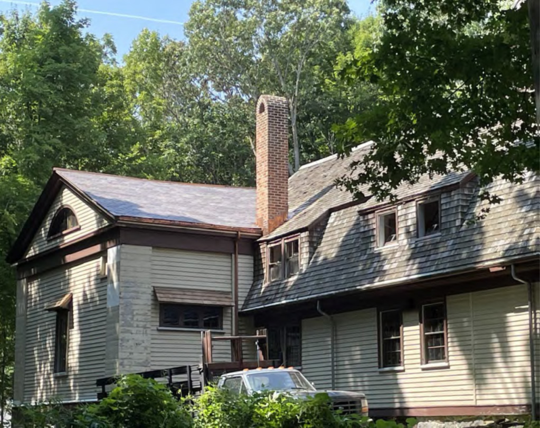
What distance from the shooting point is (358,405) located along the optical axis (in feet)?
63.0

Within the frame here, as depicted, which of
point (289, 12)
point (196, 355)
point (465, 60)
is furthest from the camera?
point (289, 12)

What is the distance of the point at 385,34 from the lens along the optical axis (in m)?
16.4

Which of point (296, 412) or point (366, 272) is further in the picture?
point (366, 272)

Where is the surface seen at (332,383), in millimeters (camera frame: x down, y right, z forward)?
(4554, 1691, 25719)

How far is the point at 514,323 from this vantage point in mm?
20859

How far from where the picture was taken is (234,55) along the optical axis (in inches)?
2251

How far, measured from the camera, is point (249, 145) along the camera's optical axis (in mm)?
56375

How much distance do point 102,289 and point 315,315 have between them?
6.67 metres

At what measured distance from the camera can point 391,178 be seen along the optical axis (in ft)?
56.5

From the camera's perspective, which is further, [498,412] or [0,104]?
[0,104]

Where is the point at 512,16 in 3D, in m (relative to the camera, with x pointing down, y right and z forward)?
(-3.07, 3.76, 14.83)

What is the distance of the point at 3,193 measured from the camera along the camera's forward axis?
3509 centimetres

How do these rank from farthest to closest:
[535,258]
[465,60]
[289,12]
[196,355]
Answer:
[289,12] → [196,355] → [535,258] → [465,60]

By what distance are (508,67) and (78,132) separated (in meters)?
28.8

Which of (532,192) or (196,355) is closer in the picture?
(532,192)

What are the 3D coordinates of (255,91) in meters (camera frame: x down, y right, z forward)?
(-7.34, -0.89, 57.41)

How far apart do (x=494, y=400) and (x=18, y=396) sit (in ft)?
61.3

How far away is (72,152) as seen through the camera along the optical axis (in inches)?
1638

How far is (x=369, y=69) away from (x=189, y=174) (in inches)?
1603

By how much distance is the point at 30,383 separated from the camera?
32781mm

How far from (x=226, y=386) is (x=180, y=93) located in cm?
5128

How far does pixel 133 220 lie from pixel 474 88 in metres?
14.0
